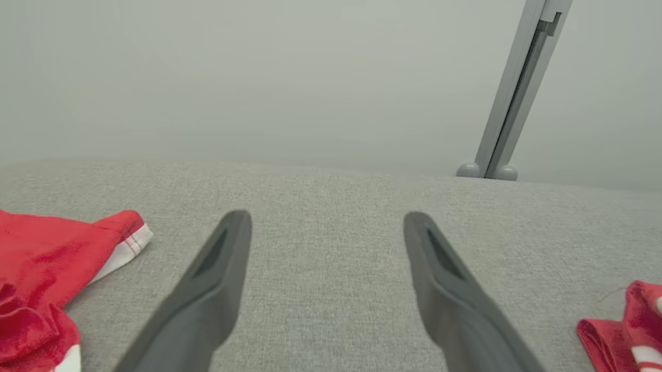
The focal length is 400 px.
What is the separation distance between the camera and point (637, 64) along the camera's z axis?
0.615 m

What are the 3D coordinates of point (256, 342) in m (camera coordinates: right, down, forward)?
(-0.041, 0.086, 0.217)

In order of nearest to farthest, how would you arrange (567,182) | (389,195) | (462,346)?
(462,346)
(389,195)
(567,182)

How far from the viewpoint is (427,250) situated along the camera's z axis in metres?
0.087

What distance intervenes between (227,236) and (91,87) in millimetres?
687

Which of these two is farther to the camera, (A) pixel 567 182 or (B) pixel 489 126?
(A) pixel 567 182

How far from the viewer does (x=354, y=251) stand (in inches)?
11.39

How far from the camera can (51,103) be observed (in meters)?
0.666

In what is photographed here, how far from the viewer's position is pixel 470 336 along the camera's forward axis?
0.068 metres

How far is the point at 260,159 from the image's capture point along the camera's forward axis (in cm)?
71.6

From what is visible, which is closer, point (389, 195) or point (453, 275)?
point (453, 275)

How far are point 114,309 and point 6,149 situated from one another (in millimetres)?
678

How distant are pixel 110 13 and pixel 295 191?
0.454m

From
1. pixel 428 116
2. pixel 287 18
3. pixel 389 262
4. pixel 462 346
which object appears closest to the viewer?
pixel 462 346

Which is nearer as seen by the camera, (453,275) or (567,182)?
(453,275)

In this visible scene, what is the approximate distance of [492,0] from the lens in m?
0.575

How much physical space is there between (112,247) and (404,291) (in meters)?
0.187

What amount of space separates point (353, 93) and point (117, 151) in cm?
42.9

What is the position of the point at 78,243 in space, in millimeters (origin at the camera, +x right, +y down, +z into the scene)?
(-156, 36, 247)

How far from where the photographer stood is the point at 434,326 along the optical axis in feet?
0.261

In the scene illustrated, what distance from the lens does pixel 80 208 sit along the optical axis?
0.320m

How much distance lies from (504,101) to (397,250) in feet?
1.550

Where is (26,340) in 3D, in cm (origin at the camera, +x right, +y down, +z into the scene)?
(-15.1, 7.7, 19.5)
